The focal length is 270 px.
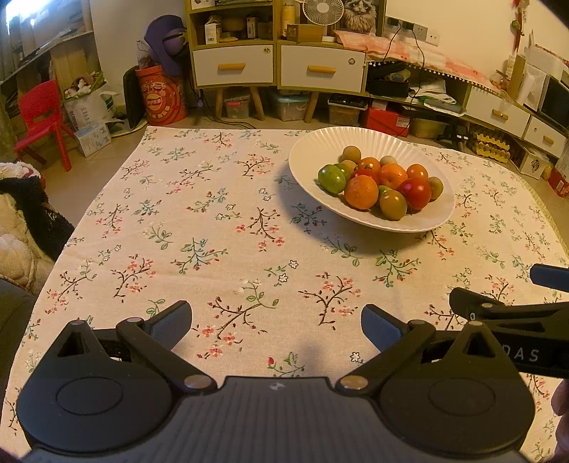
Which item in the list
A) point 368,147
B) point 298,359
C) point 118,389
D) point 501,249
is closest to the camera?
point 118,389

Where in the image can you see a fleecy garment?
[24, 213]

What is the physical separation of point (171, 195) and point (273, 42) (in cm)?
96.0

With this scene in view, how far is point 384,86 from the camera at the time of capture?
0.94 m

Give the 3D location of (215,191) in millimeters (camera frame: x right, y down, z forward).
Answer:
(-77, -67, 323)

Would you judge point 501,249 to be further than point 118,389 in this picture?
Yes

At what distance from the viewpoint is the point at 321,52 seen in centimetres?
87.8

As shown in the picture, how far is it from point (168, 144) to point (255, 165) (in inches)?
7.05

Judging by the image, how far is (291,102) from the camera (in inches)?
43.40

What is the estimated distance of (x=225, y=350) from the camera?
0.20 m

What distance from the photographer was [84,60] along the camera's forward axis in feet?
3.38

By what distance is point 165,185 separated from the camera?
33.4cm

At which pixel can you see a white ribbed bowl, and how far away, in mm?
(313,149), 327 mm

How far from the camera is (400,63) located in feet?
2.76

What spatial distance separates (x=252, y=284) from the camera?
24.0 centimetres

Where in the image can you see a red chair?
(42, 117)

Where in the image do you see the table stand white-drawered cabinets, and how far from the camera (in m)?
[277, 66], 0.949 m

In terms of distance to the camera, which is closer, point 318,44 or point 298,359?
point 298,359

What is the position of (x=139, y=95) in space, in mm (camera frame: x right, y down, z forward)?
(-723, -783, 1097)

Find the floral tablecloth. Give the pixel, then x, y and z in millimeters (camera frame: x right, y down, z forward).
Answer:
(221, 228), at (-60, -17, 282)

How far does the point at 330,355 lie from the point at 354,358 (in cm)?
2.0

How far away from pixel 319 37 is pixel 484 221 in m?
1.02
